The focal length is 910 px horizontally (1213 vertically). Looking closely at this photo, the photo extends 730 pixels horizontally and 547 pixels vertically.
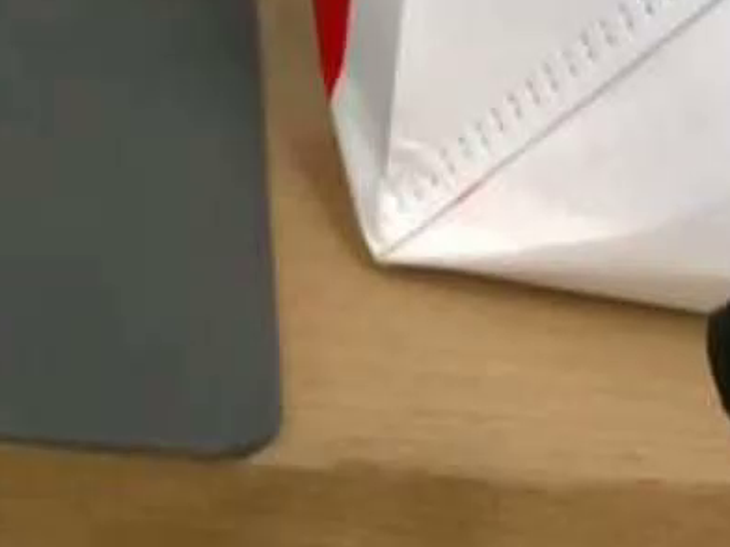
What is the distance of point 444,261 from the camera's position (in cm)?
21.8

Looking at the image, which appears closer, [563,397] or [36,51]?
[563,397]

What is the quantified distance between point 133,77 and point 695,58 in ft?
0.623

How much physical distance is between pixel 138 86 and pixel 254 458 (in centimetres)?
17.2

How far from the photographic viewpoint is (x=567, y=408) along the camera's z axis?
7.50 inches

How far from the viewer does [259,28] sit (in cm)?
38.1

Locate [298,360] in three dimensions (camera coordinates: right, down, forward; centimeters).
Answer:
(-1.4, 1.4, 18.9)

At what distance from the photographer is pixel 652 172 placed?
0.682ft

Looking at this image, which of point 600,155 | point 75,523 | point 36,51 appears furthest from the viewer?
point 36,51

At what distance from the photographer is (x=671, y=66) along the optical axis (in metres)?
0.202

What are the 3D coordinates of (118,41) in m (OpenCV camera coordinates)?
(-0.095, -0.066, 0.342)

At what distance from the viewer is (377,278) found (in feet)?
0.722

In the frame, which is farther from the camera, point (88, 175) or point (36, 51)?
point (36, 51)

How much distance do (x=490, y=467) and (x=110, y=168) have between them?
136mm

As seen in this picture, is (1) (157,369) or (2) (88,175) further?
(2) (88,175)

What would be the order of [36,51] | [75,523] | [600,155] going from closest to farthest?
1. [75,523]
2. [600,155]
3. [36,51]

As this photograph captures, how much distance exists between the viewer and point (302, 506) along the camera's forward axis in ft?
0.547

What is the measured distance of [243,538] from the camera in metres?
0.167

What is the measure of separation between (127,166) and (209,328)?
0.076 meters

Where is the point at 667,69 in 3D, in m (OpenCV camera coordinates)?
(0.064, -0.033, 0.203)

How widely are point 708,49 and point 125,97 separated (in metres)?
0.180

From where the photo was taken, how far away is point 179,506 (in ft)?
0.538
